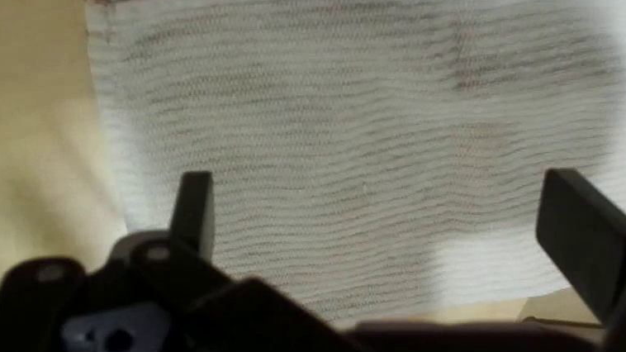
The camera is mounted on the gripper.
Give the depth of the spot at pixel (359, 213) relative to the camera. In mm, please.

Its depth is about 355 mm.

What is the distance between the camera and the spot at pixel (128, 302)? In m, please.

I'd estimate 0.111 m.

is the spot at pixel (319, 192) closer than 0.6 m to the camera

Yes

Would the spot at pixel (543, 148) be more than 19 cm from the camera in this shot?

Yes

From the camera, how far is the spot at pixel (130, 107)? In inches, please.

It's 11.4 in away.

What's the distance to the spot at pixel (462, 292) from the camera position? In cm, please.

The depth is 40.3 cm.

